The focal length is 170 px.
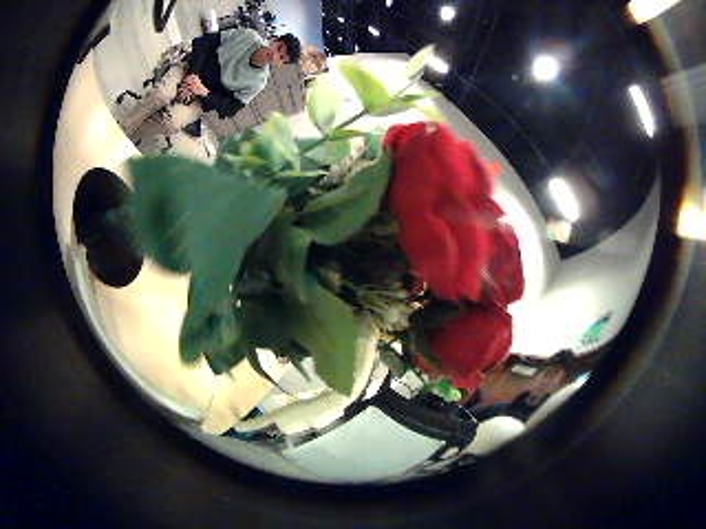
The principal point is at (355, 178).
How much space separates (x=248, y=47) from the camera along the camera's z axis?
784 millimetres

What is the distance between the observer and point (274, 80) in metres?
1.721

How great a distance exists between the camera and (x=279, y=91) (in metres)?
1.866

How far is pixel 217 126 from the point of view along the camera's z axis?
179.8 centimetres

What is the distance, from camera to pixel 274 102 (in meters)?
1.964

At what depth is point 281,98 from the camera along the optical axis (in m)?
1.954

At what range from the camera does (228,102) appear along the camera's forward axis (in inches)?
36.03

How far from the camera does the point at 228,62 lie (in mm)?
774

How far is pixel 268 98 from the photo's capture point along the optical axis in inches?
73.63
